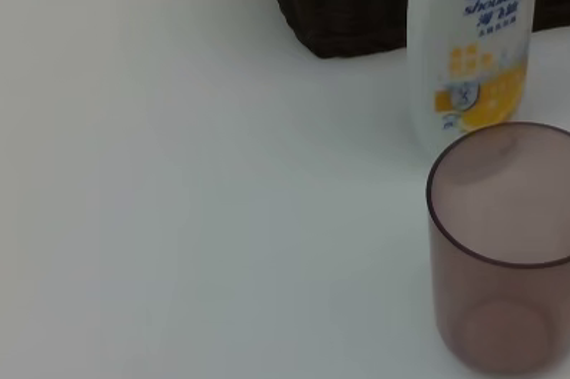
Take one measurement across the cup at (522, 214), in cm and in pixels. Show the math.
True size ~ 11.0 cm
Endpoints: (522, 122), (522, 376)
Size in pixels = 376 - 122 = 254 px
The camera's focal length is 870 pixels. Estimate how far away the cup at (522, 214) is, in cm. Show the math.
Depth = focal length * true size / size in pixels = 870 * 11.0 / 254 = 37.7 cm
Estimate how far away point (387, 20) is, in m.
0.49
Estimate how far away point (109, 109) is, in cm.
50.1
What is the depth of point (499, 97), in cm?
41.2
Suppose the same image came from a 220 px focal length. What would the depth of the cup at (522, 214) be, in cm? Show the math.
Depth = focal length * true size / size in pixels = 220 * 11.0 / 254 = 9.5 cm
